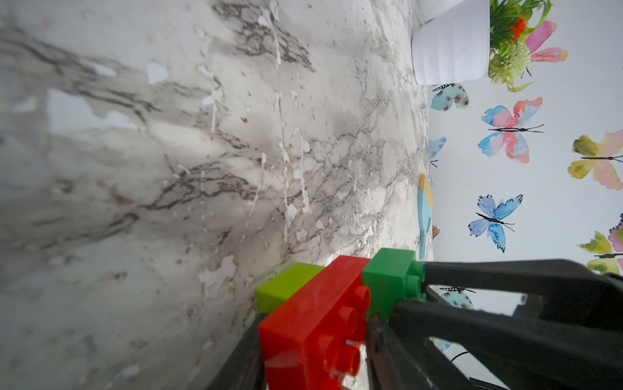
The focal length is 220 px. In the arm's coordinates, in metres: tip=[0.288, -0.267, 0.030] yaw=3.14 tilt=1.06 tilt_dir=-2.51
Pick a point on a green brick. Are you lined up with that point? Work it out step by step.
Green brick: at (286, 283)
Spot straight below the gripper: (314, 322)
Offset right in the image ≈ -0.006 m
Offset up in the image ≈ 0.016 m
Image right, in the arm's axes = (cos(yaw), sin(yaw)) = (cos(3.14), sin(3.14)) = (-1.000, 0.002)
Image up, in the arm's axes = (-sin(yaw), cos(yaw)) = (-0.002, -1.000)
Move = offset right × image right + offset up × image up = -0.006 × (-1.000, 0.002) + 0.016 × (-0.002, -1.000) = (0.006, -0.016) m
New position = tip + move = (0.288, -0.267) + (0.006, -0.016) = (0.294, -0.283) m
Length of the move = √(0.006² + (-0.016)²) = 0.017 m
Lined up (within 0.02 m)? 0.017 < 0.02, so yes
